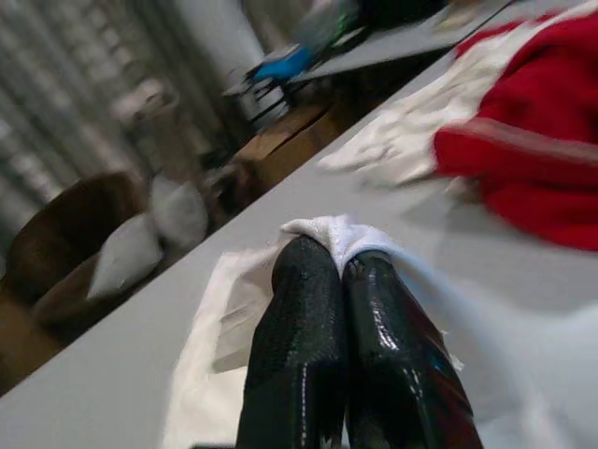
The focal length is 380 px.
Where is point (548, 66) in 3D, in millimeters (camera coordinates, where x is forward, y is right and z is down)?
(354, 233, -152)

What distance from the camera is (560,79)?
0.345m

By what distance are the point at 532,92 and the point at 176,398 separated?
46.8 cm

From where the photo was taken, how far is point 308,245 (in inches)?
3.34

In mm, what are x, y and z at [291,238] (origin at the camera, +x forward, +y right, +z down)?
(93, -3, 3)

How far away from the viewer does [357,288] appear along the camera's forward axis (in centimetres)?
7.3

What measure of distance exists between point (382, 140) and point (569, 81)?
30.3 centimetres

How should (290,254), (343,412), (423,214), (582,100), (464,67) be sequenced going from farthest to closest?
(464,67), (423,214), (582,100), (290,254), (343,412)

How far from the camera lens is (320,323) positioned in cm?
6.2

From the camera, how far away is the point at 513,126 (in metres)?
0.358

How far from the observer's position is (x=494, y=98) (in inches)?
14.91

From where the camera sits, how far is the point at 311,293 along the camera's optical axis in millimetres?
68

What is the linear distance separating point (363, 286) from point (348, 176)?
1.861ft

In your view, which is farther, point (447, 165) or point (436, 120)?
point (436, 120)

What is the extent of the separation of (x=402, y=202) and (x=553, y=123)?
20.0 centimetres

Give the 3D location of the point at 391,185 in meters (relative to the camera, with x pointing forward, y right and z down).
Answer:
(0.546, 0.128, -0.060)

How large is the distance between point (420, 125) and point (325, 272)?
574 millimetres

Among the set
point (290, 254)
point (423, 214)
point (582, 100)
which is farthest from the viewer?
point (423, 214)

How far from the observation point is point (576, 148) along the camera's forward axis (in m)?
0.324

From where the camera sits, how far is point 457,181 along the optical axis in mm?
434

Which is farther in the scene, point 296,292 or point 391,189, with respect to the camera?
point 391,189

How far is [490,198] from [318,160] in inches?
15.58

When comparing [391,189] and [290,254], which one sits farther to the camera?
[391,189]
